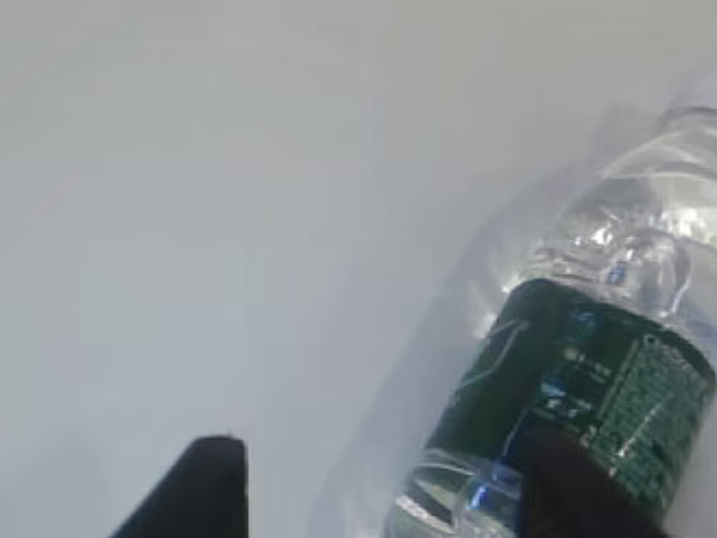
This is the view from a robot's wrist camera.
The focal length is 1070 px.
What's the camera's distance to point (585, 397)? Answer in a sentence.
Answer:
I'd estimate 0.257 metres.
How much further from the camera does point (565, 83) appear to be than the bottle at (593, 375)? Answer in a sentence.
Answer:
That's about 0.111 metres.
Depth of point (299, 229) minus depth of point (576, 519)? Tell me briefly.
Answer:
By about 0.249 metres.
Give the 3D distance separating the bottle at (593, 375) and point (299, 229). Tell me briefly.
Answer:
~0.122 metres
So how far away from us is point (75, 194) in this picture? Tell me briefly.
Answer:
About 0.356 metres.
